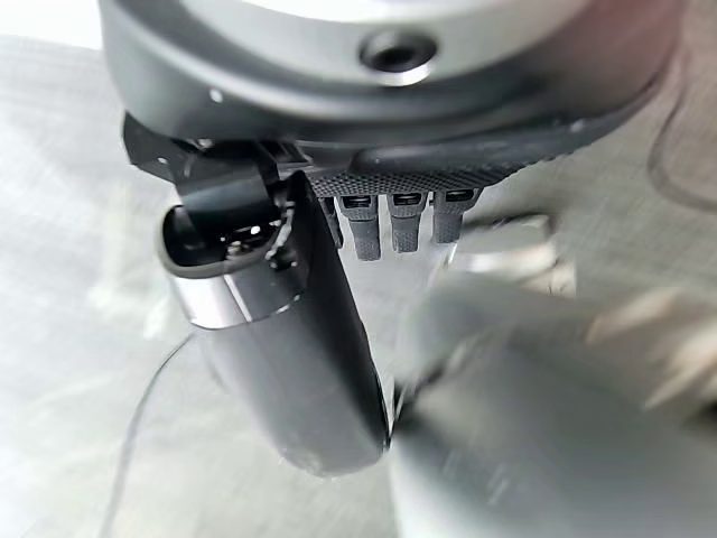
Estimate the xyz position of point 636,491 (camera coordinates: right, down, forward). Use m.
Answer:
(0.097, 0.072, 0.116)

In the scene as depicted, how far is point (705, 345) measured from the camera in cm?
11.3

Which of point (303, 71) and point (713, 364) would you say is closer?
point (303, 71)

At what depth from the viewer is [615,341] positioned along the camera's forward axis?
0.119 metres

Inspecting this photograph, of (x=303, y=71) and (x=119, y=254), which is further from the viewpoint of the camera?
(x=119, y=254)

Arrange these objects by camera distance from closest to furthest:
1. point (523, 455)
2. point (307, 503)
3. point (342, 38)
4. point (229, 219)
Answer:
point (342, 38), point (229, 219), point (523, 455), point (307, 503)

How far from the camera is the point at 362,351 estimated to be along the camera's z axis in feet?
0.271

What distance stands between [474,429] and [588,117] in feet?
0.274

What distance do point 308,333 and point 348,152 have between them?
0.116 feet

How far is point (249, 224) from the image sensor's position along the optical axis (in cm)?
6.3

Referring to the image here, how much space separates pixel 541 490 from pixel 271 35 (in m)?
0.151

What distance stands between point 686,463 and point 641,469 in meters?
0.015

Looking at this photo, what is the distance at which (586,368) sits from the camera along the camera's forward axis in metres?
0.111

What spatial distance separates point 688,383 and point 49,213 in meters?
0.946

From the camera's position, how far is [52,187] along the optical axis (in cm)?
68.3

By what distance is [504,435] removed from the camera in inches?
3.85

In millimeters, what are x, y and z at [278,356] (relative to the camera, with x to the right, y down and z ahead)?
(-16, 15, 69)

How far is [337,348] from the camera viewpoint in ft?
0.243

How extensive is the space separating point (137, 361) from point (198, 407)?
156 mm

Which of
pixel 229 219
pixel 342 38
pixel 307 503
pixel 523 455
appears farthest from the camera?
pixel 307 503

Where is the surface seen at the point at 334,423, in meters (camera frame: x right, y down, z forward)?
(-0.005, 0.034, 0.081)

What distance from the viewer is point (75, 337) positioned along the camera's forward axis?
27.72 inches

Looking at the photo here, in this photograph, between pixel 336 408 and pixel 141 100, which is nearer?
pixel 141 100
